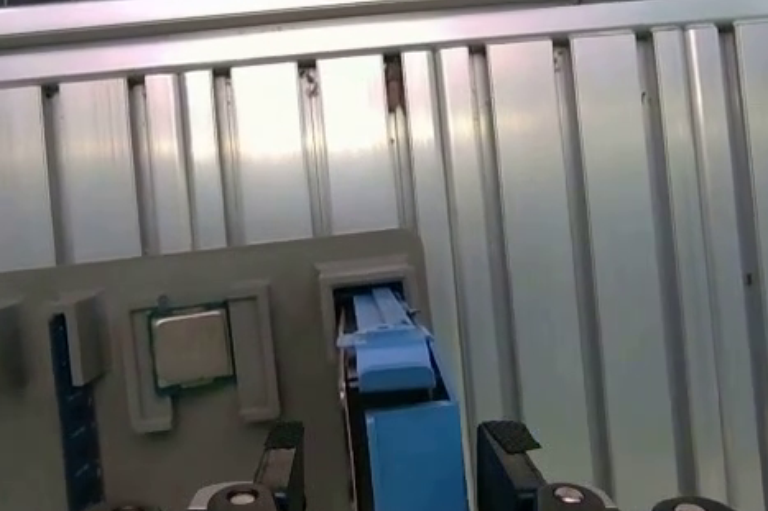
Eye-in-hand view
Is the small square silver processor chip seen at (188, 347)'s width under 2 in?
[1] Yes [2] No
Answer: [1]
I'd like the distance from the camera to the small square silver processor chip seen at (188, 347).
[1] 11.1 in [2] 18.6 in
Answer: [1]
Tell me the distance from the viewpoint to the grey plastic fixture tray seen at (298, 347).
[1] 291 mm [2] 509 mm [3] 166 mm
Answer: [1]
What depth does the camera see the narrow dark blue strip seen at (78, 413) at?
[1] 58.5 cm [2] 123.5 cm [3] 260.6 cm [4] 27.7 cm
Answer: [4]
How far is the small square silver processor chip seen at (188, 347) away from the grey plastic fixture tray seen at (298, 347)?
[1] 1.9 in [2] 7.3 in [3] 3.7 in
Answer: [1]
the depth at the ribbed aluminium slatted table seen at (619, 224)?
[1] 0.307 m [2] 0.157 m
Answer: [1]
